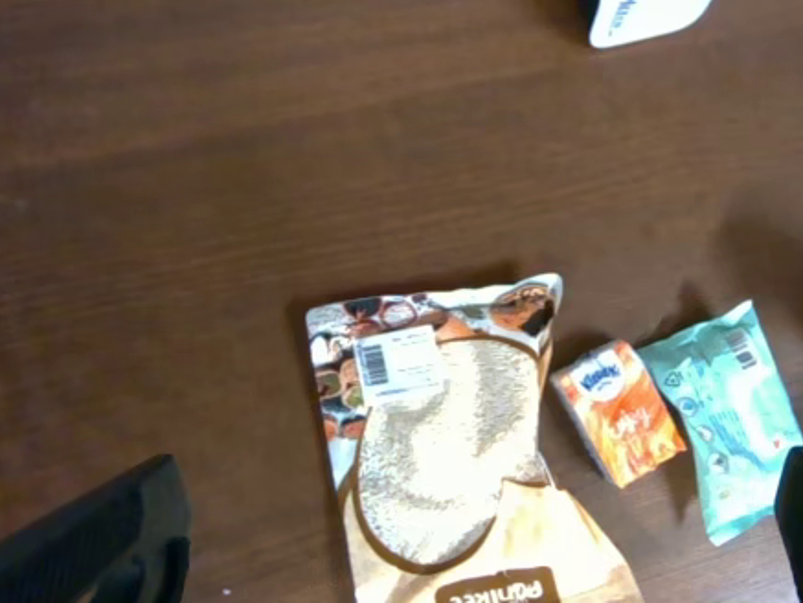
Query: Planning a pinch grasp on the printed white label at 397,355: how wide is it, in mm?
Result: 50 mm
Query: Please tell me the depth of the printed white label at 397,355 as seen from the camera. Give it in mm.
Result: 357 mm
